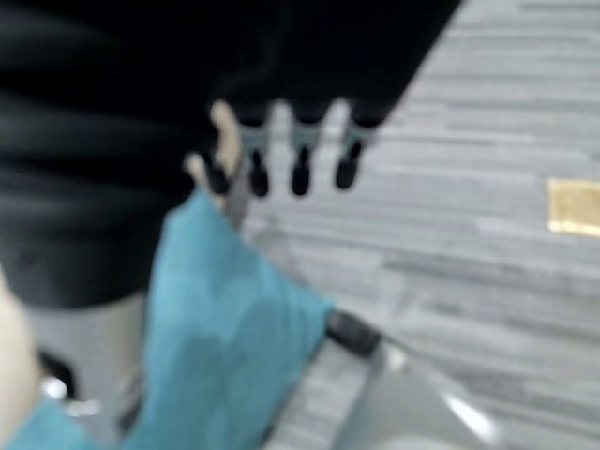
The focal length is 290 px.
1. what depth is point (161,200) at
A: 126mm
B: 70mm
B
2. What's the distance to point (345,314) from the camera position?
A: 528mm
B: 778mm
A
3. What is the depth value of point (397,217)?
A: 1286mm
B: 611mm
B
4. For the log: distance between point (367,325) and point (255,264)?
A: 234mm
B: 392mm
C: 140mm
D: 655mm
A
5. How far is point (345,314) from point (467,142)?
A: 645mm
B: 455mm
B
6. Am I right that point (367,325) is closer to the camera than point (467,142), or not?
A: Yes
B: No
A
